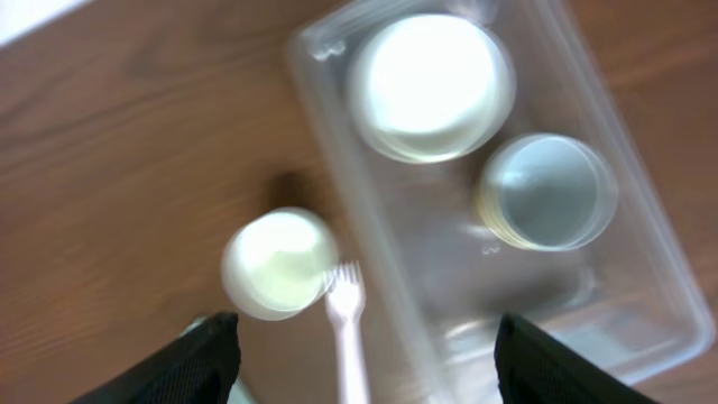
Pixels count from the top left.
Relative to the gripper, the smaller round cup located at (546,198) is on the right.
The fingertips would come level with the white plastic fork located at (344,293) after a forward move of 8.2 inches.
Only counting the approach direction, the smaller round cup located at (546,198) is forward of the fingertip plane by 6.0 inches.
To line up with the white plastic fork located at (344,293), the gripper must shift left.
